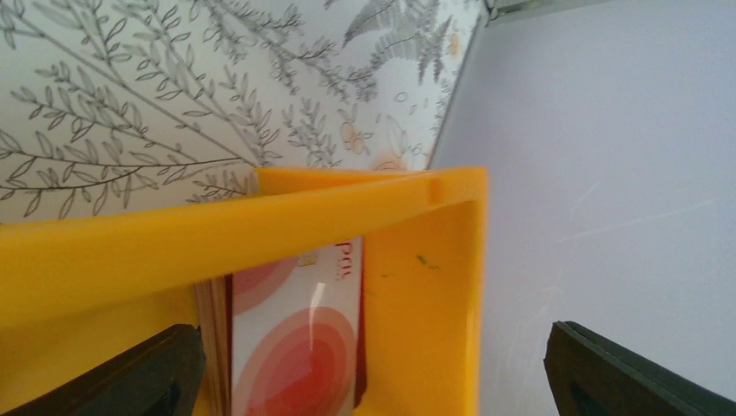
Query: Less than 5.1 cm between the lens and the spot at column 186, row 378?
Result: no
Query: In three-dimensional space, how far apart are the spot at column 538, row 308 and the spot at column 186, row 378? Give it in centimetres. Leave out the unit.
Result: 21.8
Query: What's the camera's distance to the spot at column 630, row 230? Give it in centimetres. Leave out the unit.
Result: 23.1
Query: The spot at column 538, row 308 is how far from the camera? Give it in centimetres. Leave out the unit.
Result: 24.1
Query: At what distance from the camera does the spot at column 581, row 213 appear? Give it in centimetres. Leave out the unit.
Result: 25.1
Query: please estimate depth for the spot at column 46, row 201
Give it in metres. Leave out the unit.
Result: 0.098
